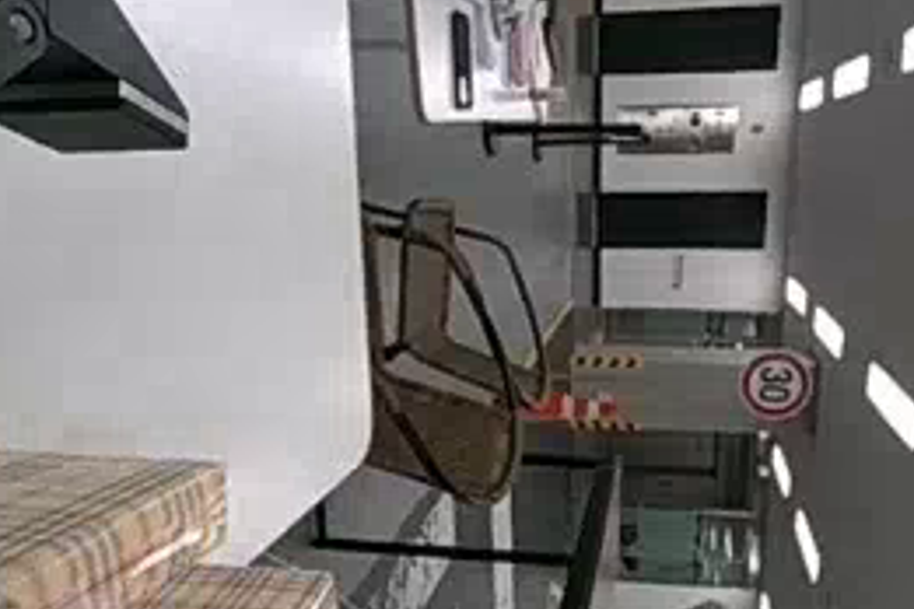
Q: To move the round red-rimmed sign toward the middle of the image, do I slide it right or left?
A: Left.
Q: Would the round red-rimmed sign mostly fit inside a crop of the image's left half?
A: No.
